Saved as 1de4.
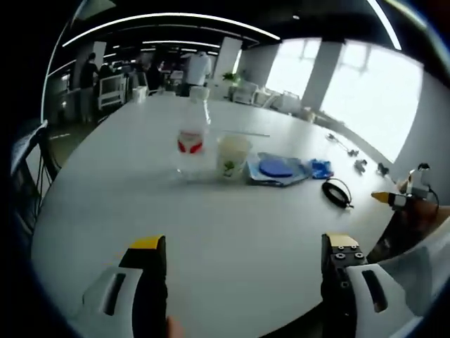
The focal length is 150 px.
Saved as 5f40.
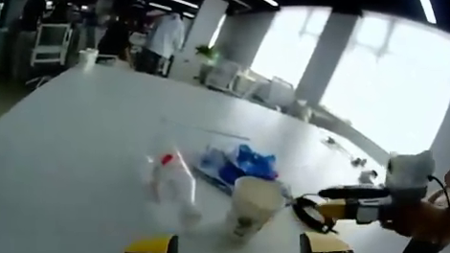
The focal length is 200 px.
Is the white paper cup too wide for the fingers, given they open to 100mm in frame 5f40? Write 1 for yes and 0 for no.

0

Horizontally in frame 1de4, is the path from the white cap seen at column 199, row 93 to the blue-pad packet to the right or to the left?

right

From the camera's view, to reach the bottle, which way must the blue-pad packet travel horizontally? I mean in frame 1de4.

left

